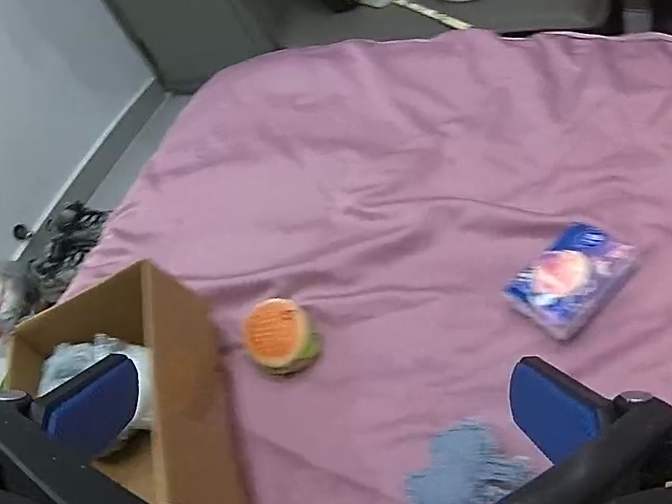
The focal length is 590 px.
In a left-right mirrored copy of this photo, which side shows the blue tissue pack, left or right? Left.
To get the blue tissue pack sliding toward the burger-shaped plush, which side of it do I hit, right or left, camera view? Right.
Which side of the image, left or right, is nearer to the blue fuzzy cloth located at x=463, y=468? Right.
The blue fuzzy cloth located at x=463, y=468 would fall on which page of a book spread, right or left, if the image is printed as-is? Right.
